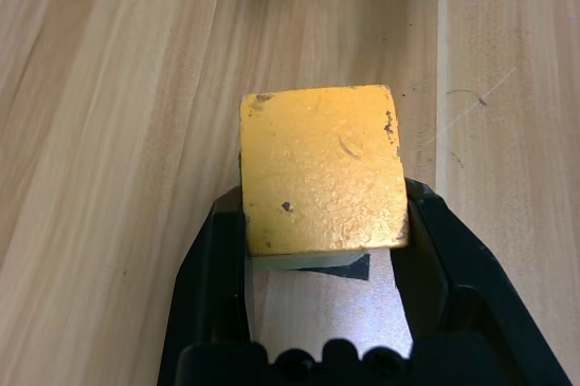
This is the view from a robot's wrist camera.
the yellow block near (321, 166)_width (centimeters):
4.1
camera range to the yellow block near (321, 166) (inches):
4.3
